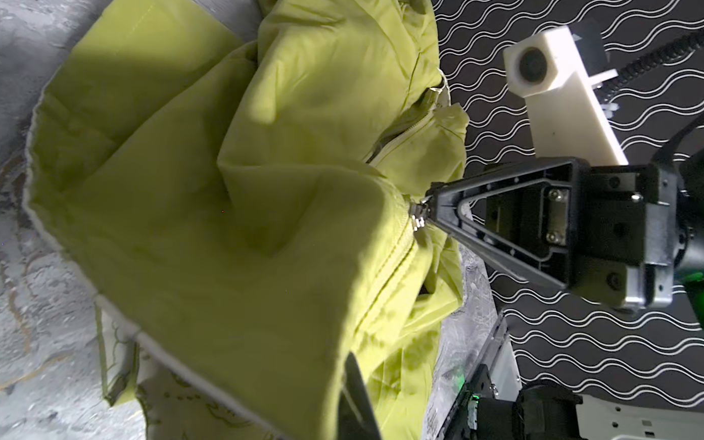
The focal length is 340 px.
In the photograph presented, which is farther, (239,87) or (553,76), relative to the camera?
(239,87)

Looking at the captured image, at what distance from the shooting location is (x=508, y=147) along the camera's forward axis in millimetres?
727

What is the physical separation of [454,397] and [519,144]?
0.472 metres

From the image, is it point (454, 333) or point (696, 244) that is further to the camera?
point (454, 333)

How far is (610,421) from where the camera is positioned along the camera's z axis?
0.436 m

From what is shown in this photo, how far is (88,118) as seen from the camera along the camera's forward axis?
182 mm

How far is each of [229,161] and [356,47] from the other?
0.542 ft

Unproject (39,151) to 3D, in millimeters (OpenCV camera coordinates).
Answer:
(-163, -33, 163)

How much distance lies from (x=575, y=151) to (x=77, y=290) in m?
0.289

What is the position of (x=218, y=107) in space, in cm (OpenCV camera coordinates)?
(-9.6, -7.6, 22.9)

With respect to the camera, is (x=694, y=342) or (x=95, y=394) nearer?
(x=95, y=394)

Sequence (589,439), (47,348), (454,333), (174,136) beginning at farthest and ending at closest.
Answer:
(454,333) → (589,439) → (174,136) → (47,348)

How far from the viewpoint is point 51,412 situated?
170 mm

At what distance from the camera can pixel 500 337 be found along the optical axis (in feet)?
2.423

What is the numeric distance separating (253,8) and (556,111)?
28.1 cm

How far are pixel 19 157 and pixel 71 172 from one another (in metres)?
0.024

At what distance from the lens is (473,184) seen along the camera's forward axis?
180 mm

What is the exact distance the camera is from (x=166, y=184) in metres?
0.199

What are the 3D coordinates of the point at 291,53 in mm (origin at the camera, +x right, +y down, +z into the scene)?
(-47, -120, 244)

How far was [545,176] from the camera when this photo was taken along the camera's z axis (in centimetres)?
18.3

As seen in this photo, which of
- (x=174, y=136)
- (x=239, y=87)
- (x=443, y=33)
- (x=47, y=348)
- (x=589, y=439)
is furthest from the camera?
(x=443, y=33)

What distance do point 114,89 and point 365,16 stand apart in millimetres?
248

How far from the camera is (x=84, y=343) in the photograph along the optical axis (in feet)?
0.596
